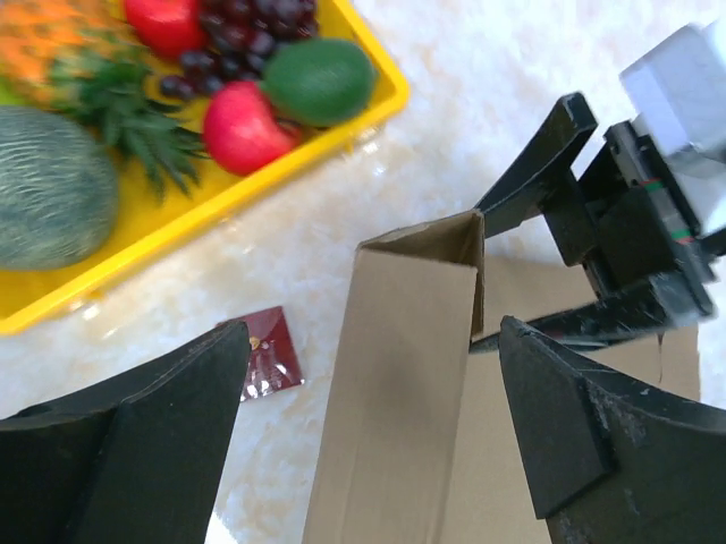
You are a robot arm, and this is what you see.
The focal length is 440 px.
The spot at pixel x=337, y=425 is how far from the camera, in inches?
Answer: Around 8.0in.
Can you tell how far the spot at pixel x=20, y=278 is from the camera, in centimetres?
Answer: Somewhere near 35.4cm.
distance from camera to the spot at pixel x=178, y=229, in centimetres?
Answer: I'd say 33.3cm.
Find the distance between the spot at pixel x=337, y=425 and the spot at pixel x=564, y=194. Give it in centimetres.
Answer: Approximately 17.6cm.
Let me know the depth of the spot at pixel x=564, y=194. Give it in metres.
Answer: Roughly 0.250m from the viewpoint.
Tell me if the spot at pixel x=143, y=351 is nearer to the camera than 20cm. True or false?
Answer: False.
